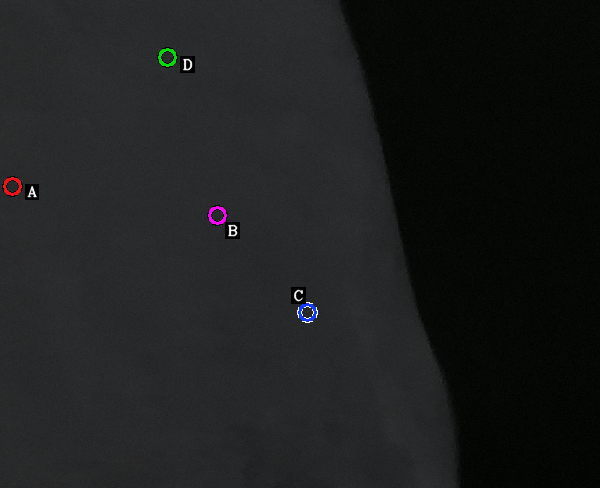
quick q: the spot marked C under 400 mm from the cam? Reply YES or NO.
YES

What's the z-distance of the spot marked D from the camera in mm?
224 mm

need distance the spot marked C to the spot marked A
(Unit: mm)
87 mm

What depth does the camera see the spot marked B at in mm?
189 mm

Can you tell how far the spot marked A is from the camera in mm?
175 mm

